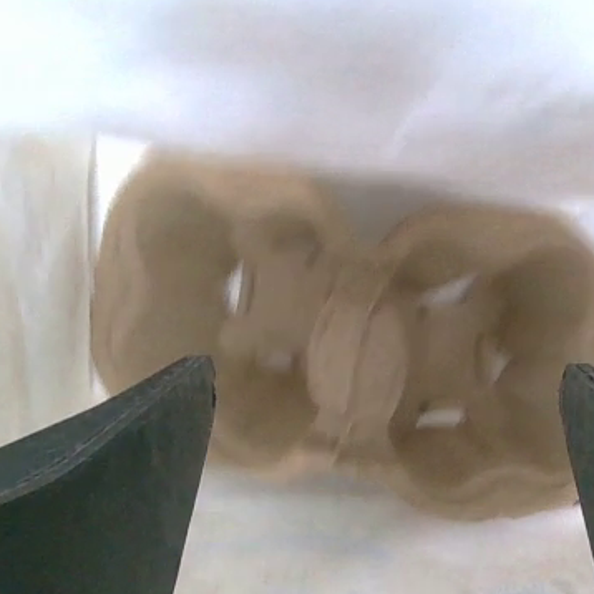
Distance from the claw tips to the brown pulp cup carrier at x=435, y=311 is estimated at 11.5 cm.
